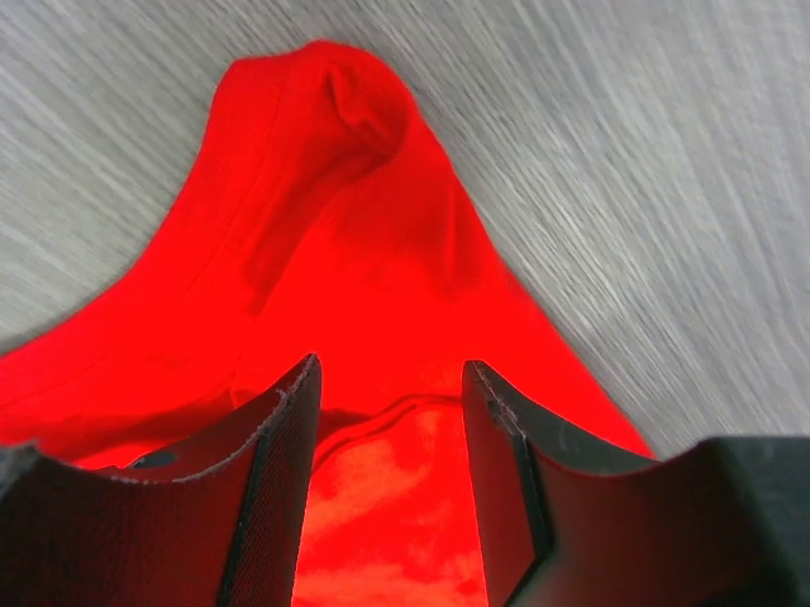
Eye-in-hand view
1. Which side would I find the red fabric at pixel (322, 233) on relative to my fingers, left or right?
Left
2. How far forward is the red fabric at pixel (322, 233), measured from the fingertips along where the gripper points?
1.6 in
